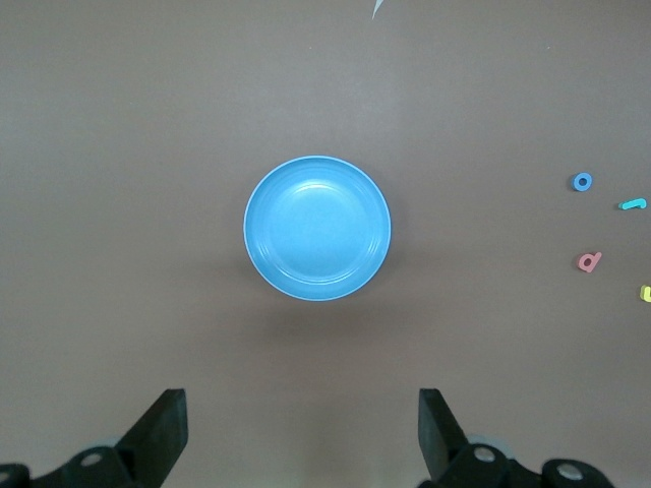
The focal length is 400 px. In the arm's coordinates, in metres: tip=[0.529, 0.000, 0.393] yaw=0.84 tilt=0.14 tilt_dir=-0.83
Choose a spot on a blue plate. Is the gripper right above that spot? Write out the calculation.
Blue plate: at (317, 221)
Where the gripper would land: (324, 231)
Offset right in the image: about -0.010 m
Offset up in the image: about 0.014 m
Image right, in the arm's axes = (cos(yaw), sin(yaw)) = (cos(0.84), sin(0.84)) = (0.667, 0.745)
Image up, in the arm's axes = (-sin(yaw), cos(yaw)) = (-0.745, 0.667)
Move = offset right * image right + offset up * image up = -0.010 * (0.667, 0.745) + 0.014 * (-0.745, 0.667) = (-0.017, 0.002) m
Target = tip + move = (0.529, 0.000) + (-0.017, 0.002) = (0.512, 0.002) m
Distance to move = sqrt((-0.017)^2 + 0.002^2) = 0.017 m
Lined up (within 0.02 m)? 0.017 < 0.02, so yes
